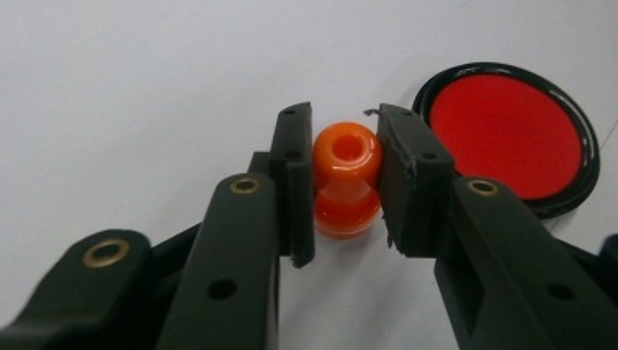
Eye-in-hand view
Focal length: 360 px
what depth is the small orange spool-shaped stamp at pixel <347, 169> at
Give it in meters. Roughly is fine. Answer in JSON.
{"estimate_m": 0.10}
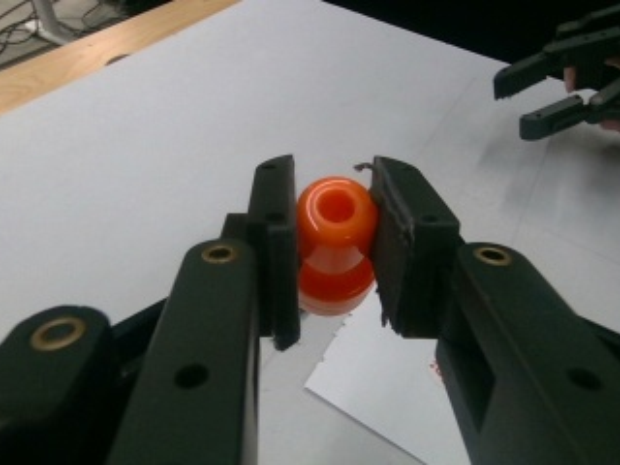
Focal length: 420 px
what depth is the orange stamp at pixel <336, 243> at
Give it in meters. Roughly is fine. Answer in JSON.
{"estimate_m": 0.10}
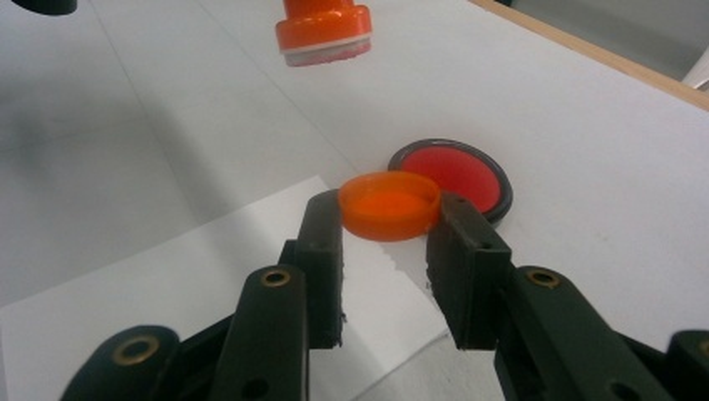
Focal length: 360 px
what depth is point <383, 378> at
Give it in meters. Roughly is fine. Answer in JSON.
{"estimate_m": 0.14}
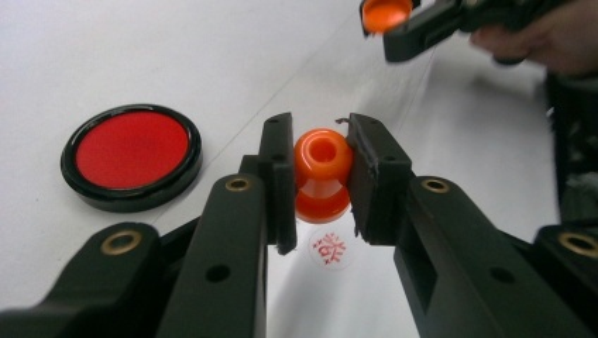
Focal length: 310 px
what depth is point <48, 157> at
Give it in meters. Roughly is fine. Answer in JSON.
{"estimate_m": 0.17}
